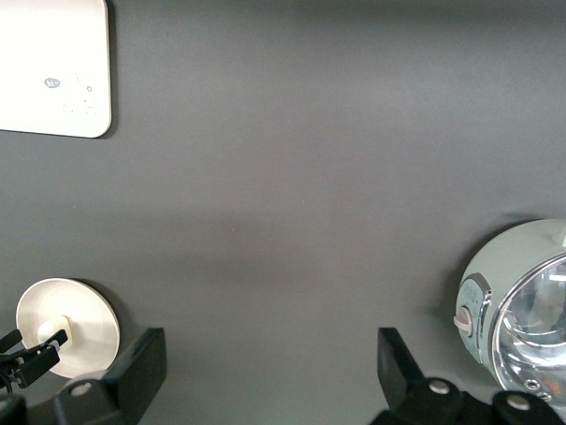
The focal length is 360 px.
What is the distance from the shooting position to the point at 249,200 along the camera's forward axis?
1.896 feet

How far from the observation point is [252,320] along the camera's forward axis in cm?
62.6

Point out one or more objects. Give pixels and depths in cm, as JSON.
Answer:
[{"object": "pot", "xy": [529, 315], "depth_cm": 52.8}, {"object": "distant plate", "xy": [80, 333], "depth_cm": 67.5}, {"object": "tray", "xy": [48, 62], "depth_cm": 57.0}]

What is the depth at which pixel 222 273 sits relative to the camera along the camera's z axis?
61.4 cm

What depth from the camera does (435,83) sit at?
0.502m

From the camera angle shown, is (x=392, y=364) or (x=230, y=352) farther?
(x=230, y=352)

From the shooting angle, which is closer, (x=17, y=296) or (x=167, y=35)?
(x=167, y=35)

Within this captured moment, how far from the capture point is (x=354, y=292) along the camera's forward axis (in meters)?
0.589

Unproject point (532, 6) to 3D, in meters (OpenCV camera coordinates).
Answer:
(0.327, -0.270, 0.465)

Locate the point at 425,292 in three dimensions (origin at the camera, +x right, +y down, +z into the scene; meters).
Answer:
(0.227, 0.128, 0.573)

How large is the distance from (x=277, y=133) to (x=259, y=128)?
0.028m

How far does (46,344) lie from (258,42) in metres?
0.575

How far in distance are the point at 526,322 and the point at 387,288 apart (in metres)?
0.205

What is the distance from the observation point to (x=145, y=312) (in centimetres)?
65.2

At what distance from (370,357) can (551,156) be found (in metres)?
0.415

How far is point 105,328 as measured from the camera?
663mm

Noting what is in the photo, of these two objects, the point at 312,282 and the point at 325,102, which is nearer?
the point at 325,102

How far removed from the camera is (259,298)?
2.016 ft
